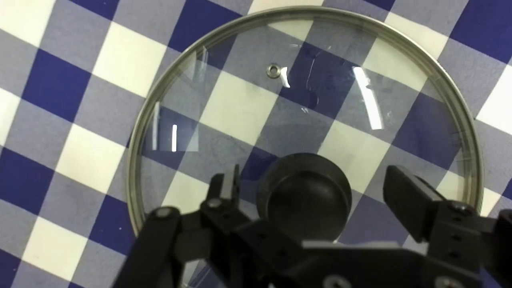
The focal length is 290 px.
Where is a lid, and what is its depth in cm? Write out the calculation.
Location: (256, 116)
Endpoints: (140, 114), (475, 134)
Size in pixels = √((475 - 140)² + (134 - 114)²) = 336 px
Real size ≈ 23.8 cm
Distance = focal length × real size / size in pixels = 290 × 23.8 / 336 = 20.5 cm
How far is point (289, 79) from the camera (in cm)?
20.9
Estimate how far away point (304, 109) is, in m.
0.211
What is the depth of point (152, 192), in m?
0.225
